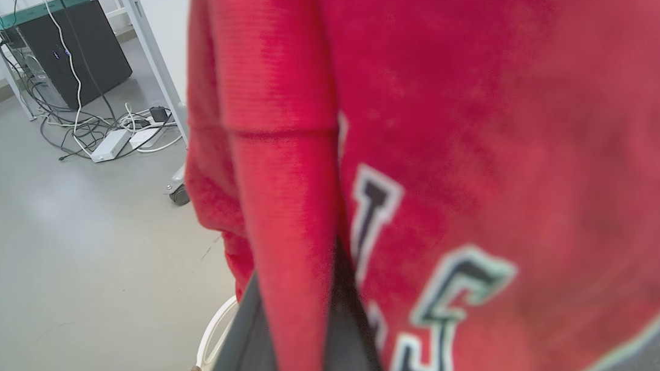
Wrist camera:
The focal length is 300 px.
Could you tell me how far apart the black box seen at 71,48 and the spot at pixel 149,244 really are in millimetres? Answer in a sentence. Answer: The real-world distance between the black box seen at 71,48 and the spot at pixel 149,244 is approximately 1455 millimetres.
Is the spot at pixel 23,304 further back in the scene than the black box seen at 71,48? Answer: no
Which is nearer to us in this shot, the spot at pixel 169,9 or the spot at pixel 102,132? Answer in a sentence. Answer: Between the spot at pixel 169,9 and the spot at pixel 102,132, the one that comes first in depth is the spot at pixel 169,9.
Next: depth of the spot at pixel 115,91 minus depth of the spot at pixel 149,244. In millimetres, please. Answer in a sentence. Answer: The offset in depth of the spot at pixel 115,91 relative to the spot at pixel 149,244 is 975 millimetres.
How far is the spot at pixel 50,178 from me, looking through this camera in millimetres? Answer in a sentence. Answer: The depth of the spot at pixel 50,178 is 1025 millimetres.
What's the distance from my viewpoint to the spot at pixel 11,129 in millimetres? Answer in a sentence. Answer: The range from the camera to the spot at pixel 11,129 is 1418 millimetres.
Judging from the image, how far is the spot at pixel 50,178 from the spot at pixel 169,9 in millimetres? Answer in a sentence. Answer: The spot at pixel 50,178 and the spot at pixel 169,9 sit about 876 millimetres from each other.
